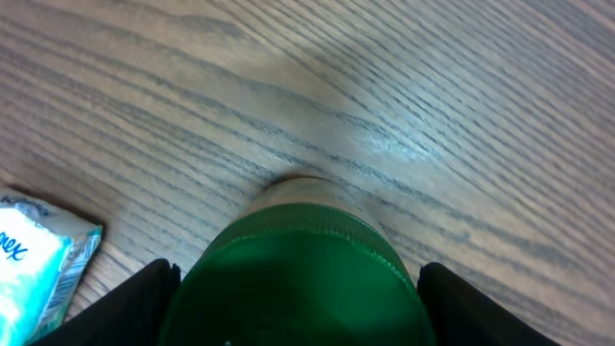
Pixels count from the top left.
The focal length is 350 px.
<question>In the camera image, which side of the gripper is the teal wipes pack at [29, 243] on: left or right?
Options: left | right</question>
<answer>left</answer>
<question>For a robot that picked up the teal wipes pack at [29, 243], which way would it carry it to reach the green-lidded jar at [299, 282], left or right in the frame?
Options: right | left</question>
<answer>right</answer>
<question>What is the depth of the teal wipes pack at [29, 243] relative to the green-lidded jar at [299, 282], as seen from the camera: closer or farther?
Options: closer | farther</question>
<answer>farther</answer>
